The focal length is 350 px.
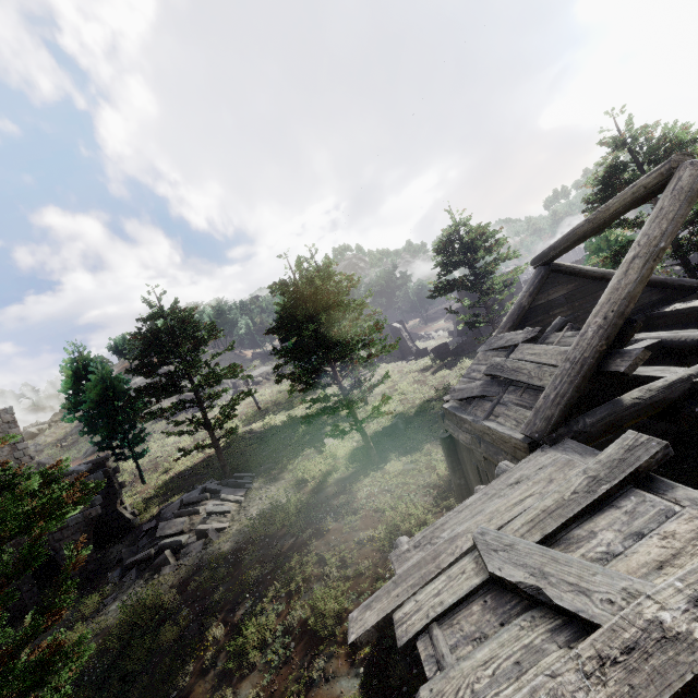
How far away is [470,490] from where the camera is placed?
31.9 ft

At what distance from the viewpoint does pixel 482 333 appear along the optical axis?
107ft

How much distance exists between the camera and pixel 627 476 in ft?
11.4

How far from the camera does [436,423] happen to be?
1817cm

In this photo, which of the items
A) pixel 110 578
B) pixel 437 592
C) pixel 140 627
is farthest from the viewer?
pixel 110 578

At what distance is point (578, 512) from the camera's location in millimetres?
3441

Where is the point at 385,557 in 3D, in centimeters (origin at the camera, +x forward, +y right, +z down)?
(961, 101, 575)

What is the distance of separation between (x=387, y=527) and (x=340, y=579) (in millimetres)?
2122

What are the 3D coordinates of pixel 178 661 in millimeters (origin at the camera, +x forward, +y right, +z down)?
(9211, -4505, 8247)

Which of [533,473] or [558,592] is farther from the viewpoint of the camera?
[533,473]

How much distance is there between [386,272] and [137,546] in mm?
66312

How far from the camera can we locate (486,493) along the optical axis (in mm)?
4730

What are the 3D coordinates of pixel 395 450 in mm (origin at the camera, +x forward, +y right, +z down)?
(15984, 2123, 4670)

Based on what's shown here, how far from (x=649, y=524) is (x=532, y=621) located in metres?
1.31

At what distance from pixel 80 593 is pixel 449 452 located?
1676 centimetres

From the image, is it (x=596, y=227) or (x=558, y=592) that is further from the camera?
(x=596, y=227)

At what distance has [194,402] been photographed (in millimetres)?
18625

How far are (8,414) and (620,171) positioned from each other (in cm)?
3363

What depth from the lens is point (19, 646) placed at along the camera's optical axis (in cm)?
679

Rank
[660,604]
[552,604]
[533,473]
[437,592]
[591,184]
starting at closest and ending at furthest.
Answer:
[660,604] < [552,604] < [437,592] < [533,473] < [591,184]

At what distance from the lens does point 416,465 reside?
14008 mm

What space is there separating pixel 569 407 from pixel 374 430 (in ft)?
51.5

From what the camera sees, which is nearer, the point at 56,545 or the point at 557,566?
the point at 557,566
